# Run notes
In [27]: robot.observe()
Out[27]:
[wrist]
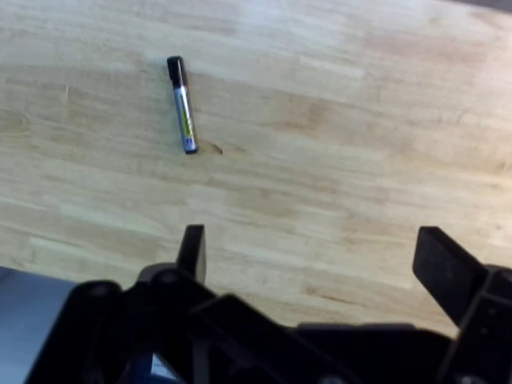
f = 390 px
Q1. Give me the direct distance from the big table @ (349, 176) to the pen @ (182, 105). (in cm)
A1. 24.7 cm

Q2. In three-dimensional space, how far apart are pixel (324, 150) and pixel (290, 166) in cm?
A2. 5.0 cm

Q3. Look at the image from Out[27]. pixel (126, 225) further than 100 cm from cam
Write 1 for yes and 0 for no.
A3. 0

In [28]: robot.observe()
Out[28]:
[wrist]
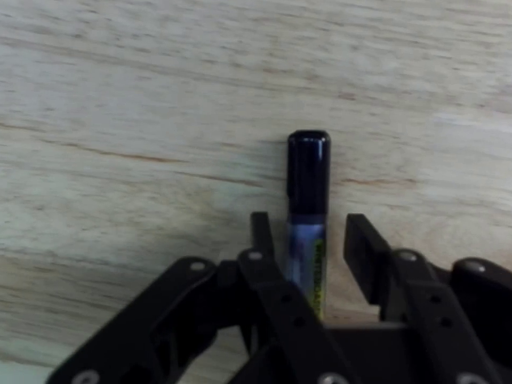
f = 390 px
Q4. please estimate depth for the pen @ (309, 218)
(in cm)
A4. 16.3 cm

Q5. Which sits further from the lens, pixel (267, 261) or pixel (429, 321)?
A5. pixel (267, 261)

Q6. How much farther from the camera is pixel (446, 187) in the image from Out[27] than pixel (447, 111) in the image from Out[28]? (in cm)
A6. 37.1 cm

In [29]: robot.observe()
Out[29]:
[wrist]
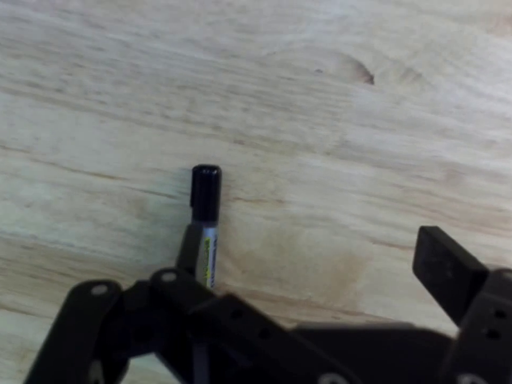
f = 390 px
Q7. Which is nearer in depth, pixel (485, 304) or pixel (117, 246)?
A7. pixel (485, 304)

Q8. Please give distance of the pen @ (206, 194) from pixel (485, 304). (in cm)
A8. 17.5 cm

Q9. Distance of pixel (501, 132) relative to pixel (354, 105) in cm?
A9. 10.1 cm

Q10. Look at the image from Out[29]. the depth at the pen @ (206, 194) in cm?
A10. 24.7 cm

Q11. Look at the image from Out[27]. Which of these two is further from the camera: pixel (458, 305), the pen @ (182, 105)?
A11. the pen @ (182, 105)

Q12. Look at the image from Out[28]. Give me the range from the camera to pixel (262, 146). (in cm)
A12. 17.6 cm

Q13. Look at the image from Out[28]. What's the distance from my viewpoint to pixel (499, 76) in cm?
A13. 17.8 cm

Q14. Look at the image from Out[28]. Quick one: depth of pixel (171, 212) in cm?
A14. 17.7 cm

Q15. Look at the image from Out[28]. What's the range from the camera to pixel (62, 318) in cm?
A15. 18.0 cm

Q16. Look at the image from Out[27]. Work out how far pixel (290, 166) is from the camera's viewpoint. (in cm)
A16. 54.9 cm

